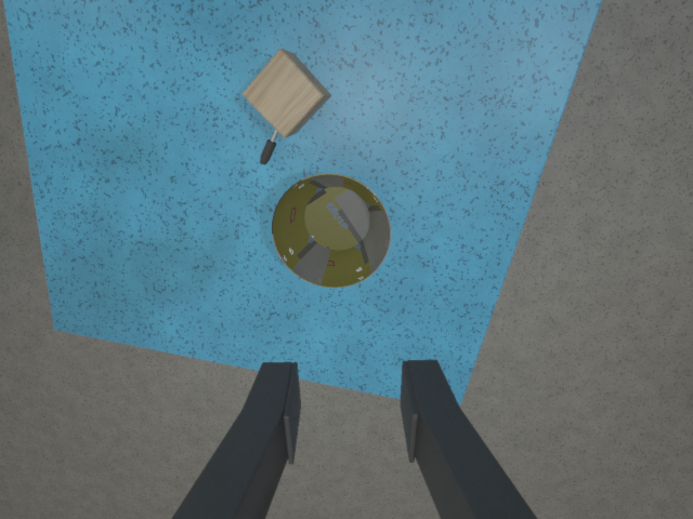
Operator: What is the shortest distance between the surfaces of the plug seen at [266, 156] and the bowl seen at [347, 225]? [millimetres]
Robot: 53
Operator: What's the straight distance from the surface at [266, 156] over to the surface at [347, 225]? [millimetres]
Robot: 115
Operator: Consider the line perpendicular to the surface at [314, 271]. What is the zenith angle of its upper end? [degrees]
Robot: 69
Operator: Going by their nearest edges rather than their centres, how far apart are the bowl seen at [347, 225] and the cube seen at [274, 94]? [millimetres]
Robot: 42
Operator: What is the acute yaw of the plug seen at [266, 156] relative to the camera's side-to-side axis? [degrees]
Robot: 62
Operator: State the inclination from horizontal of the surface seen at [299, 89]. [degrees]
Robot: 0
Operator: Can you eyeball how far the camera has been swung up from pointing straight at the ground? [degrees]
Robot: 23
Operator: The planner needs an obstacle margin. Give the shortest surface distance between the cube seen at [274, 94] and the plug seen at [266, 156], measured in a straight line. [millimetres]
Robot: 7
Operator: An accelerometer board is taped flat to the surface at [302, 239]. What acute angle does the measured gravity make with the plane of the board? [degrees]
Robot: 30
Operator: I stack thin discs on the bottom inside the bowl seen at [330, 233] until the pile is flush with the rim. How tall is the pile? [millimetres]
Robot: 51
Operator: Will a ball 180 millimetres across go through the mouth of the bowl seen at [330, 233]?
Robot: No
